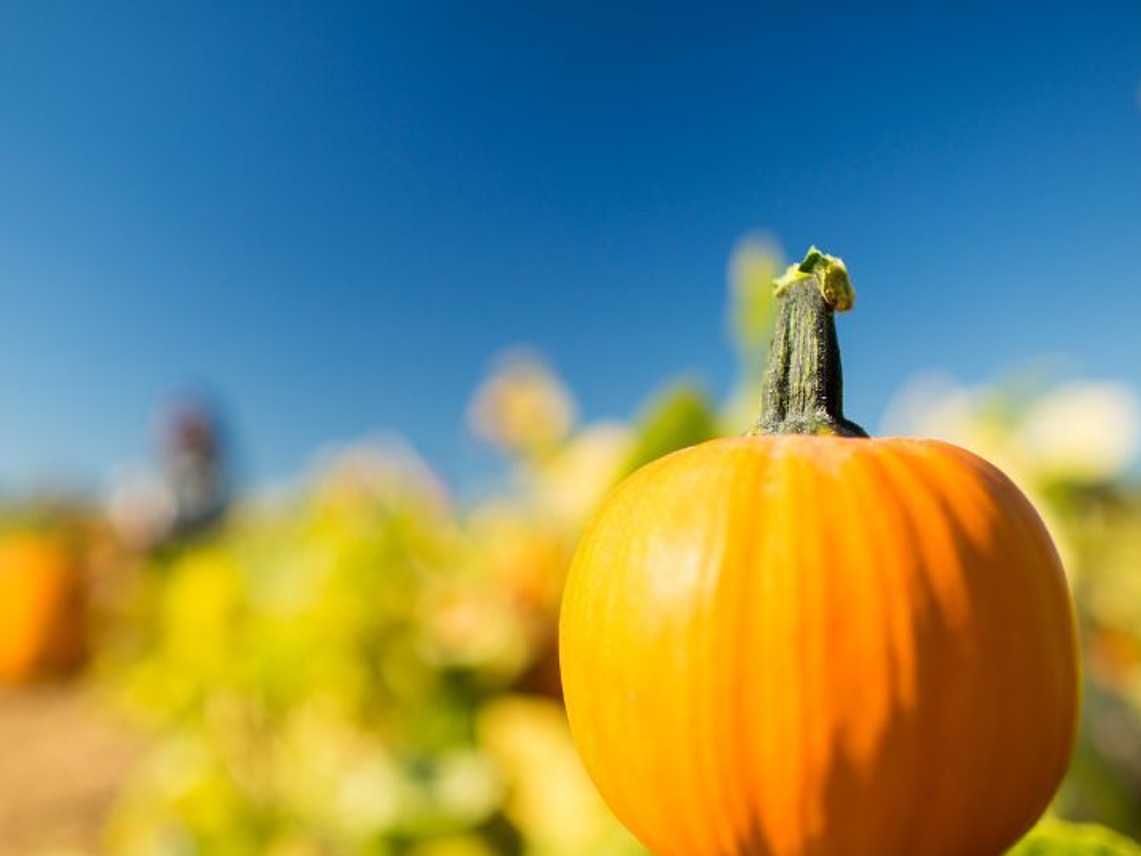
How wide is the pumpkin stem at [807, 353] where the fingers would close on it (millimeters)?

20 millimetres

So how far is the pumpkin stem at [807, 353] from the orange pumpkin at [819, 643] (millimeters)?

96 millimetres

Can you tell me which is farther away, the orange pumpkin at [819, 643] or the pumpkin stem at [807, 353]?

the pumpkin stem

How long would the pumpkin stem at [807, 353] be if I held it up to a ruler (millimeters)?

56 millimetres

